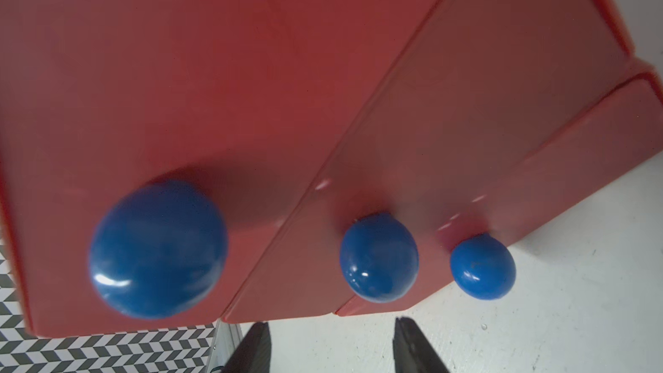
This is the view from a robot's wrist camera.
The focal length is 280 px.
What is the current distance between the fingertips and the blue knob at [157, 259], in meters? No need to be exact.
Around 0.06 m.

